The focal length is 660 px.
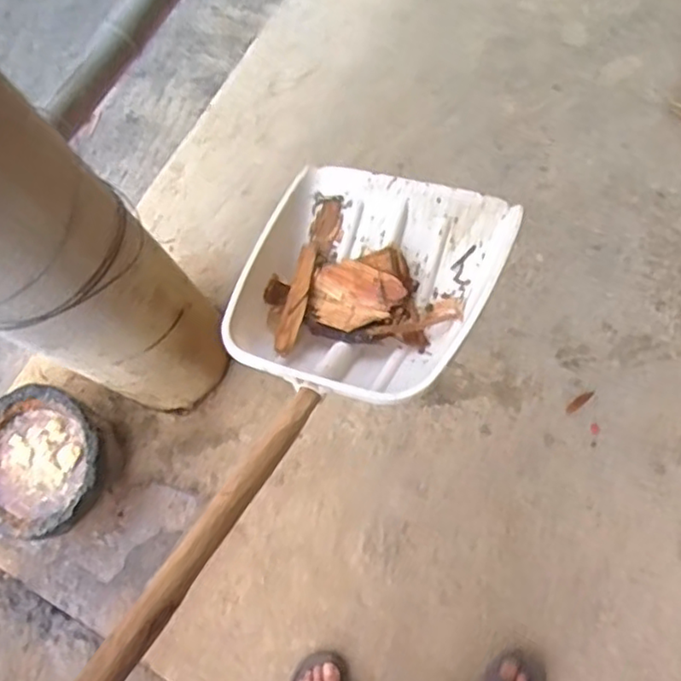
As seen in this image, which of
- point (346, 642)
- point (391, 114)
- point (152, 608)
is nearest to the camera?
point (152, 608)

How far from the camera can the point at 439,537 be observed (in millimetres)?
1197

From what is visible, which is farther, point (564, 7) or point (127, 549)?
point (564, 7)

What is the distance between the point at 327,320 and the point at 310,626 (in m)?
0.576

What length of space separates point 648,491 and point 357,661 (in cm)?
58.9

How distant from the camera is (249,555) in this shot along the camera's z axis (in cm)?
123.0

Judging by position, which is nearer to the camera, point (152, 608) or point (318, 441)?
point (152, 608)

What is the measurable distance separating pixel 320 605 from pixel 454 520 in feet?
0.934

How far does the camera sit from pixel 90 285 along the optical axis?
862mm

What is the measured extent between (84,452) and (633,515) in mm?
1001

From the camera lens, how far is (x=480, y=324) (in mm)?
1302

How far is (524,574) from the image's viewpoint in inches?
45.45

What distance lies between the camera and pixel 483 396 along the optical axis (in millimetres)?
1260

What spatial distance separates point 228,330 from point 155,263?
18.9cm

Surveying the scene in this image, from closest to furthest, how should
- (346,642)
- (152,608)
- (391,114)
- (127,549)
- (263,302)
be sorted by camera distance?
(152,608), (263,302), (346,642), (127,549), (391,114)

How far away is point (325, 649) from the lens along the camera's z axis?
1158 mm

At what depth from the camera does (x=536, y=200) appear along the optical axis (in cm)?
135.2

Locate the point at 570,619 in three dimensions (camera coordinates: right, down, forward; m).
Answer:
(0.390, 0.474, 1.121)

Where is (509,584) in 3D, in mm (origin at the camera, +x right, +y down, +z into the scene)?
(294, 427, 1154)

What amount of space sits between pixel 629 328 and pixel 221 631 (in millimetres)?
947

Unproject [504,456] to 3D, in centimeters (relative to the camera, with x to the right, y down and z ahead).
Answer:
(30.4, 21.5, 122.3)

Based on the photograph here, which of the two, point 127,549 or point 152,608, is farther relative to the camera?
point 127,549

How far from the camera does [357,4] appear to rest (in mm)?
1533
